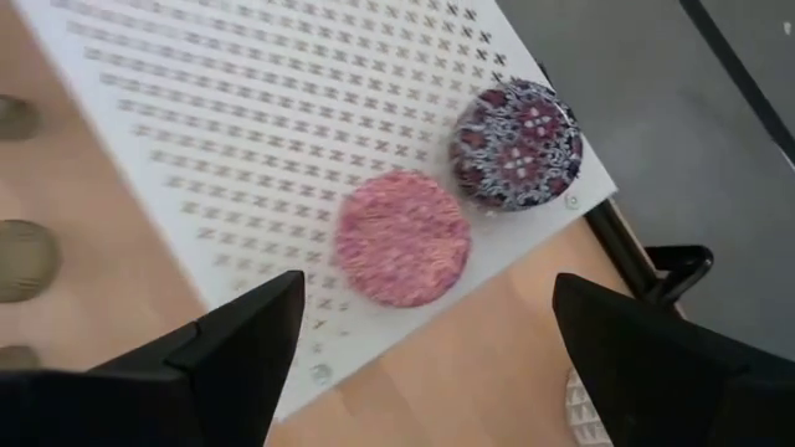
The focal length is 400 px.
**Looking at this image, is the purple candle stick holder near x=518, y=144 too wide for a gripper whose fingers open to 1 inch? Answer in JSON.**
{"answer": true}

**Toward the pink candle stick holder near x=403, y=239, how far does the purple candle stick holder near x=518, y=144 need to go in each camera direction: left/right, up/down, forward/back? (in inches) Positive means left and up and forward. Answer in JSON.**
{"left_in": 2.1, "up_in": -1.7, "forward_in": -0.4}

